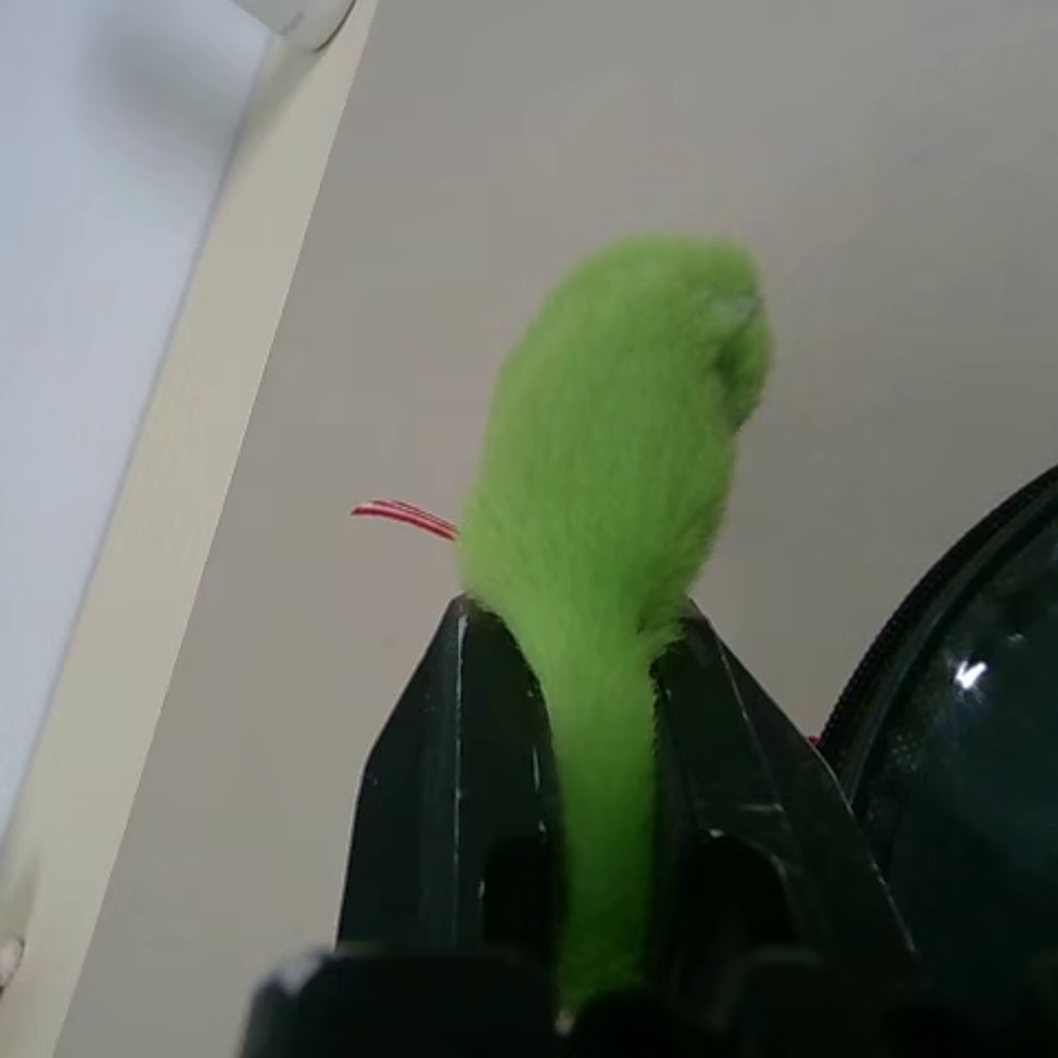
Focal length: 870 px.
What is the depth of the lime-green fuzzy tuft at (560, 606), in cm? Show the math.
Real span: about 1.9 cm
Edge pixels: (462, 585), (679, 632)
Apparent span = sqrt((679 - 462)^2 + (632 - 585)^2) = 222 px
Depth = focal length * real span / apparent span = 870 * 1.9 / 222 = 7.4 cm
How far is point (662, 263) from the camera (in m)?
0.08
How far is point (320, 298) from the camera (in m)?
0.43
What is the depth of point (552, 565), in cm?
7.3
